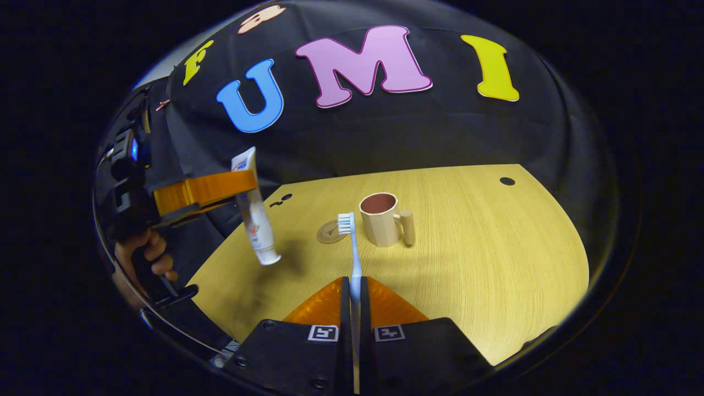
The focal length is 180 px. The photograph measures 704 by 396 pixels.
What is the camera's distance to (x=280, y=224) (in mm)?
559

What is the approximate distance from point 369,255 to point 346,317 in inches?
10.72

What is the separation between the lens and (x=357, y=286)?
0.12 m

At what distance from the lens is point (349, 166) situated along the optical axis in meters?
0.68

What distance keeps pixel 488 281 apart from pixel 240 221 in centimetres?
115.0

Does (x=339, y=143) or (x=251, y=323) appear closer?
(x=251, y=323)

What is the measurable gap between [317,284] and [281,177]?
2.187ft

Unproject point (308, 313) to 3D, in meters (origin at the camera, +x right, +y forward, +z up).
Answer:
(-0.026, 0.083, -0.073)

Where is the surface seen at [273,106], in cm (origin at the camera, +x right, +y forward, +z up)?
(-27.3, 48.7, 38.2)

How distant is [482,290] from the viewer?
0.19 metres

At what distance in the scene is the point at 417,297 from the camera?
0.765ft

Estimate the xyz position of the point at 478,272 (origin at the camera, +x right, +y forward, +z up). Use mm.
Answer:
(215, 224, -133)

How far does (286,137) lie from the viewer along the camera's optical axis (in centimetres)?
60.7

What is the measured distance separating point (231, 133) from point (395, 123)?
0.69m

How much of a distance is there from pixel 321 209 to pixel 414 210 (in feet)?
0.95

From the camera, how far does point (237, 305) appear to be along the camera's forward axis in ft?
0.91

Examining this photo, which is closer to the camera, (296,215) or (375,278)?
(375,278)

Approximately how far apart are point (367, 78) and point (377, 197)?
0.39 m

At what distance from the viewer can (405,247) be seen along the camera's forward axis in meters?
0.34

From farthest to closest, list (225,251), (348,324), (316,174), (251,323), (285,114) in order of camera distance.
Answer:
(316,174) > (285,114) > (225,251) > (251,323) > (348,324)

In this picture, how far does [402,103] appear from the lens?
42.7 cm

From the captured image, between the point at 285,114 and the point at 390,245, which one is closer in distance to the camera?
the point at 390,245

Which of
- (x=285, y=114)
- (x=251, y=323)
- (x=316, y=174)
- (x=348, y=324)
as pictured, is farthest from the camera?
(x=316, y=174)
